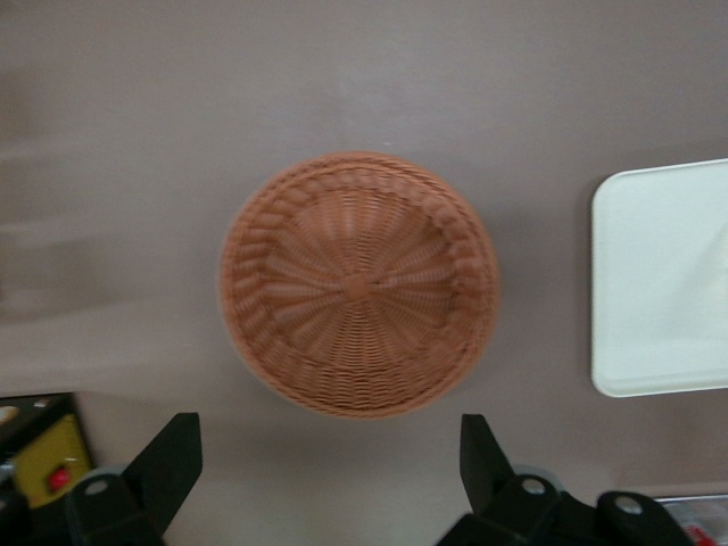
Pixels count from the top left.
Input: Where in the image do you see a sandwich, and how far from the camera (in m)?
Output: Can't see any sandwich.
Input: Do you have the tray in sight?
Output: Yes.
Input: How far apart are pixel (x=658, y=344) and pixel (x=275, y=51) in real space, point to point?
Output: 0.538 m.
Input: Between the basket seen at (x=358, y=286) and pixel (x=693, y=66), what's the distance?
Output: 0.404 m.
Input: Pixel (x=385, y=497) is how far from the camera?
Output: 0.594 m.
